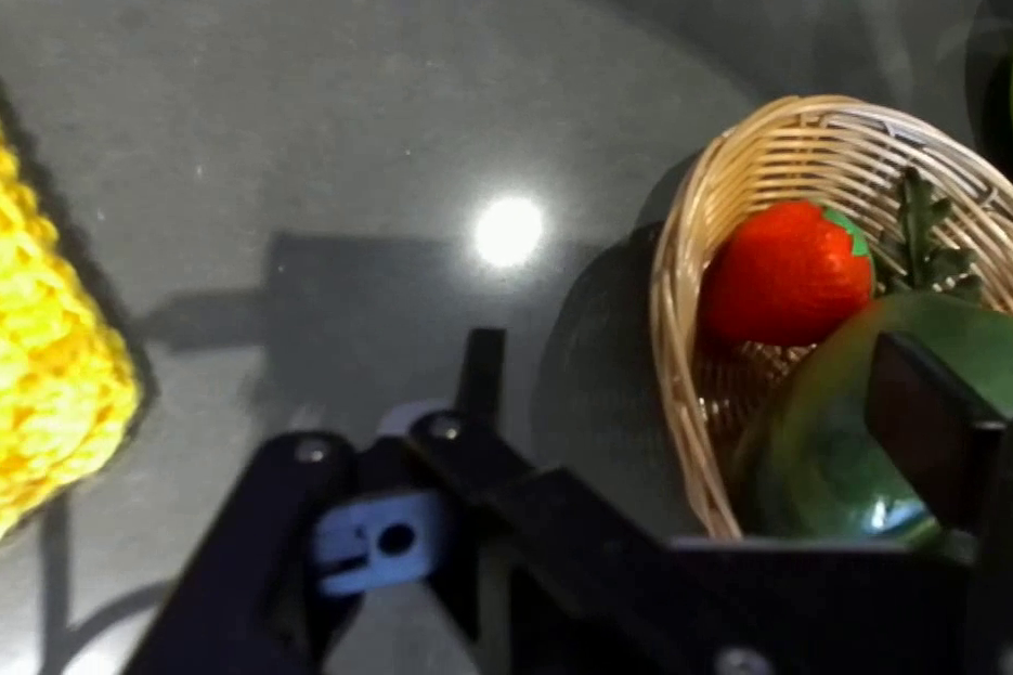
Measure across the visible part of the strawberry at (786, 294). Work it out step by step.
True size ≈ 4.3 cm
Opposite edges: (784, 346), (790, 202)
Size in pixels = √((790 - 784)² + (346 - 202)²) = 144 px
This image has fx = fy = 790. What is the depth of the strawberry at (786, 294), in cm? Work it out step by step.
Distance = focal length · true size / size in pixels = 790 · 4.3 / 144 = 23.6 cm
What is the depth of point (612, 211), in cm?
27.1
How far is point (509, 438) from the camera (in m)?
0.237
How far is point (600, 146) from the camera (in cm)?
27.7
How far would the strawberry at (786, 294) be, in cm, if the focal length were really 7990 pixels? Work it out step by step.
Distance = focal length · true size / size in pixels = 7990 · 4.3 / 144 = 238.6 cm
